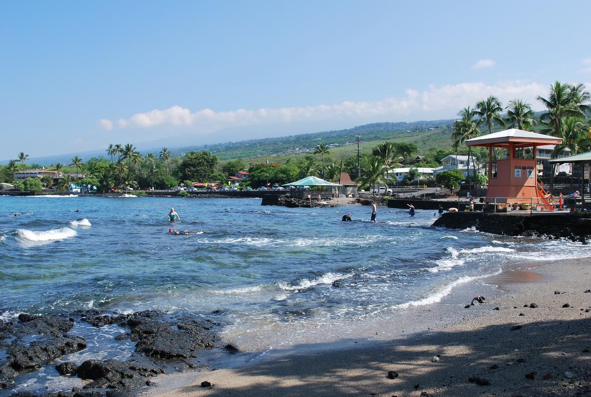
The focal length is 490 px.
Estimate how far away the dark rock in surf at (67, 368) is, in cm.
746.1
